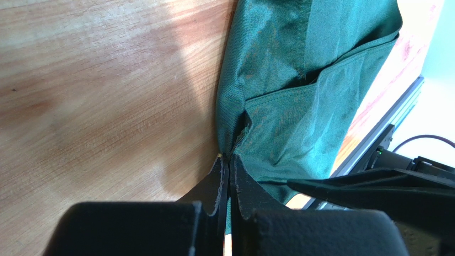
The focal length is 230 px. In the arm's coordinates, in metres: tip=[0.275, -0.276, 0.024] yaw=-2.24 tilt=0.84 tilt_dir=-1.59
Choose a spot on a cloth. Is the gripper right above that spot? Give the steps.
Cloth: pixel (308, 48)
Where the gripper would land: (213, 149)
Gap right in the image ≈ 0.094 m
Gap up in the image ≈ 0.064 m
Image right, in the arm's axes = (cos(yaw), sin(yaw)) = (cos(-2.24), sin(-2.24)) = (-0.620, -0.784)
Image up, in the arm's axes = (-sin(yaw), cos(yaw)) = (0.784, -0.620)
Move = gap right × image right + gap up × image up = 0.094 × (-0.620, -0.784) + 0.064 × (0.784, -0.620) = (-0.008, -0.113) m
Goal = tip + move = (0.275, -0.276) + (-0.008, -0.113) = (0.267, -0.389) m
Distance to move = √((-0.008)² + (-0.113)²) = 0.113 m
Lined up (within 0.02 m)? 0.113 ≥ 0.02, so no
